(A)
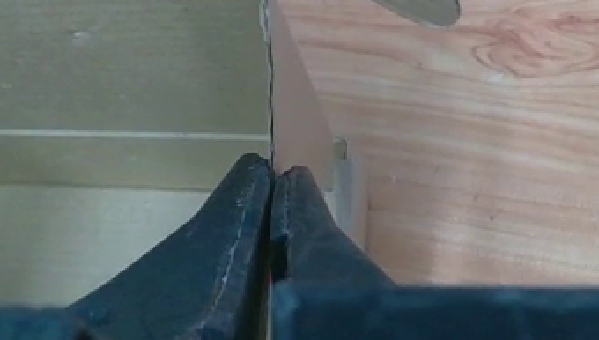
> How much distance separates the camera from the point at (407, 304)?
About 3.5 centimeters
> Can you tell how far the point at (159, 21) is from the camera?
About 15.7 centimeters
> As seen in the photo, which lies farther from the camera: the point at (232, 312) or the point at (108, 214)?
The point at (108, 214)
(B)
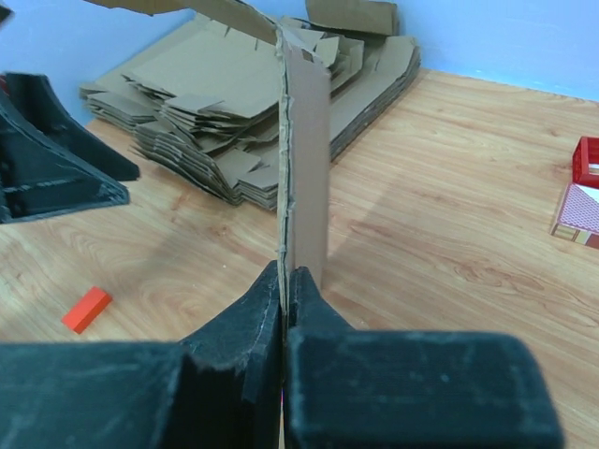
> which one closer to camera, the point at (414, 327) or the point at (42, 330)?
The point at (414, 327)
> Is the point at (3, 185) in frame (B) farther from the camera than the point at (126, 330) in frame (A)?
Yep
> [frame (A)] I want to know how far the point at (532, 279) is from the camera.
About 24.8 centimeters
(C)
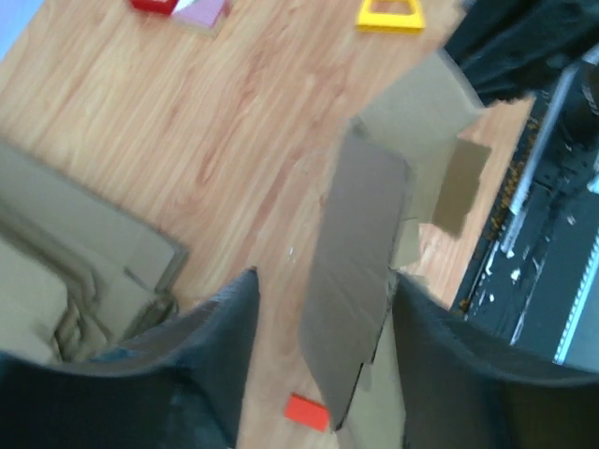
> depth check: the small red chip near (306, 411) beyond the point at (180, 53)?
Nope
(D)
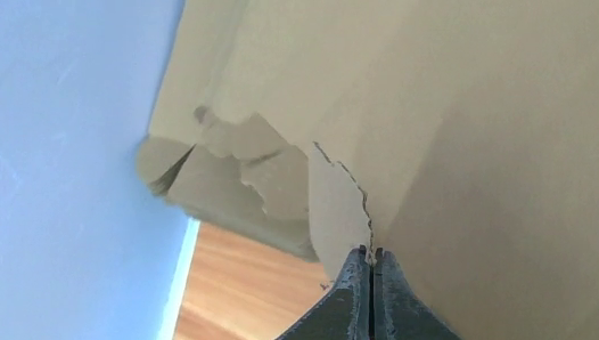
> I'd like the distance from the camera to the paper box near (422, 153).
About 30.4 centimeters
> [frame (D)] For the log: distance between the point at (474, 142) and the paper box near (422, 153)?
About 3.5 centimeters
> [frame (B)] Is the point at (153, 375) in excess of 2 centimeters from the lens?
Yep
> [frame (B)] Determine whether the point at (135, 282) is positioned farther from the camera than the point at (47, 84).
Yep
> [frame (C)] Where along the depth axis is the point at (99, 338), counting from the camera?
About 46.7 centimeters
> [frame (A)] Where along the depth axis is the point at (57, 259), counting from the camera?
About 27.9 centimeters
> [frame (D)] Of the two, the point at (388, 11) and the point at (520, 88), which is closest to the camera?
The point at (520, 88)
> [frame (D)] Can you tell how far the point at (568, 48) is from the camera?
About 26.4 centimeters
